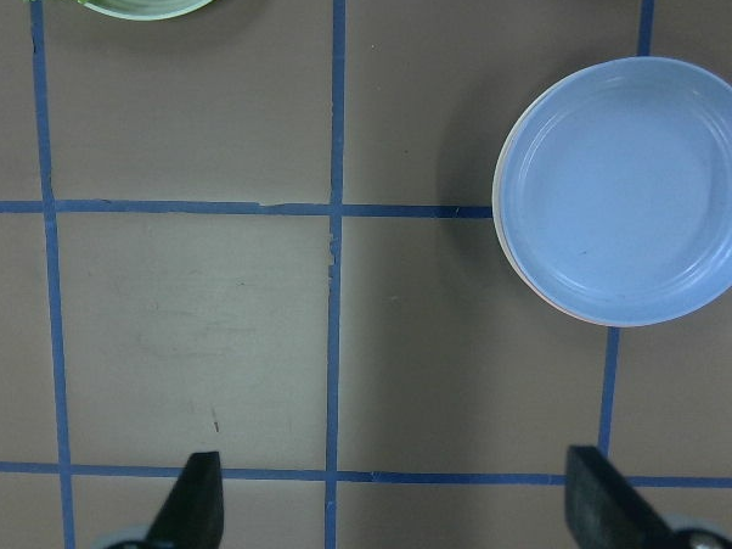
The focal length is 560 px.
Tool tip moves 60 cm along its heading. Still short of the blue plate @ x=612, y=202 afterwards? True or false?
=> False
Compute the lateral displacement of the blue plate from the center of the fingertips. I need it in cm. Roughly is fine.
=> 20 cm right
Give the up/down error between the gripper's forward axis and the blue plate, measured in the wrist camera view. I need it in cm. Roughly is fine.
=> 7 cm up
